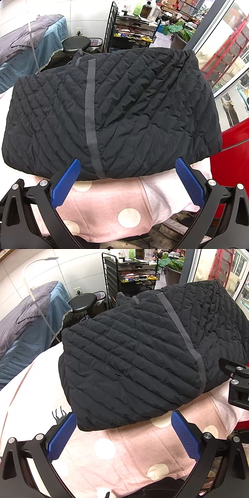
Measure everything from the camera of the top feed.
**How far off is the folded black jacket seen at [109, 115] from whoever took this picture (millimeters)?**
~186 mm

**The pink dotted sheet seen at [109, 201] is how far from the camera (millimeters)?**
~287 mm

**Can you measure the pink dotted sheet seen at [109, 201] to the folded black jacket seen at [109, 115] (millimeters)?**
~258 mm

